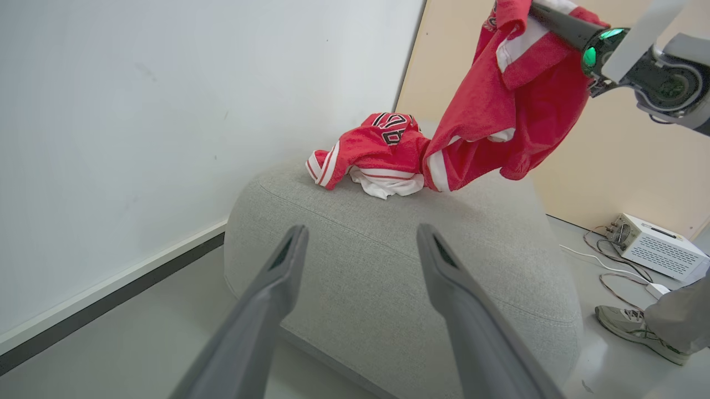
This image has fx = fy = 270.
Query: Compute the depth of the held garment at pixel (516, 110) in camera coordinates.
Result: I'd say 31.6cm.
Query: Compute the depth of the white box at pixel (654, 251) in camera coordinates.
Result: I'd say 119.7cm.
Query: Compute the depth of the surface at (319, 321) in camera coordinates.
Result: I'd say 40.8cm.
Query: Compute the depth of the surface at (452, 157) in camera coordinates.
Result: I'd say 35.7cm.
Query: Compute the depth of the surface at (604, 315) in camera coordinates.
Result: I'd say 79.6cm.
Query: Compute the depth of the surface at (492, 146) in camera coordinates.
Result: I'd say 35.4cm.
